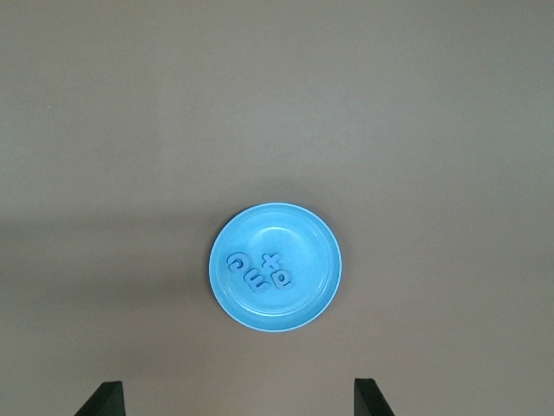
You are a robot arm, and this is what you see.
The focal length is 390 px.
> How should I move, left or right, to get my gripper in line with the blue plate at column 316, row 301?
right
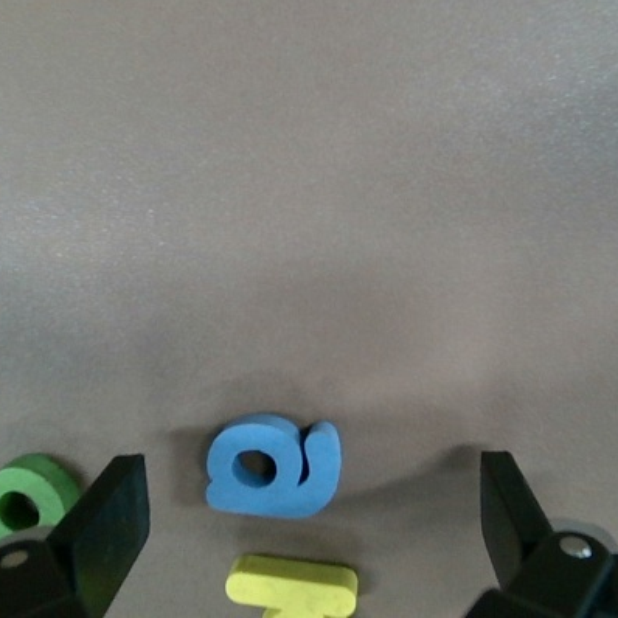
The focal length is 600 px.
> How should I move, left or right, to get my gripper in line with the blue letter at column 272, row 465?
left
